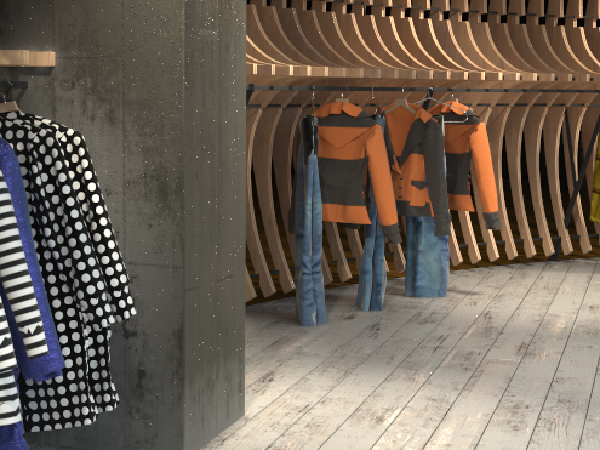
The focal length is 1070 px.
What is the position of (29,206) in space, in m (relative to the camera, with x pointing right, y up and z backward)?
(-0.95, 0.06, -3.79)

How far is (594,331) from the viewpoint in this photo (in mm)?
6420

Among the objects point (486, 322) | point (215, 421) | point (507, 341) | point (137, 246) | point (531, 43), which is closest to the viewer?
point (137, 246)

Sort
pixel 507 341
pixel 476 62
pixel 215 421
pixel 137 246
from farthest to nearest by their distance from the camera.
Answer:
pixel 476 62 → pixel 507 341 → pixel 215 421 → pixel 137 246

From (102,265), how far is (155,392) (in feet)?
1.89

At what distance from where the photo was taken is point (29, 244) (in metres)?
3.64

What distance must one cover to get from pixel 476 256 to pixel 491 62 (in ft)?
5.02

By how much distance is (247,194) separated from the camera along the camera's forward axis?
7.04 m

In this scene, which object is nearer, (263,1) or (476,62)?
(263,1)

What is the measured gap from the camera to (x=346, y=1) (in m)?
7.63

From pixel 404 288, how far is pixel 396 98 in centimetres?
138

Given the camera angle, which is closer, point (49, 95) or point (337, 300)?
point (49, 95)

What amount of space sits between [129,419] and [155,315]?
43 centimetres

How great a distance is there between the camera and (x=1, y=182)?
11.3 feet

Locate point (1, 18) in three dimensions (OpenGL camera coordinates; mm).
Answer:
(-1169, 808, -4179)

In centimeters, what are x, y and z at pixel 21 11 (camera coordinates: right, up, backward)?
(-109, 83, -415)

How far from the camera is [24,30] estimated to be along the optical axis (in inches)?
164

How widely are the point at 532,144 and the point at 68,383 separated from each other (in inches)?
234

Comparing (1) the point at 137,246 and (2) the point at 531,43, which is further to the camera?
(2) the point at 531,43

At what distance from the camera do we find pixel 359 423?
4.62 meters

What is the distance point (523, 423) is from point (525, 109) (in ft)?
14.8

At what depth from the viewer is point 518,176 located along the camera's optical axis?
883 centimetres

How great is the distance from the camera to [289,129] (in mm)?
7287
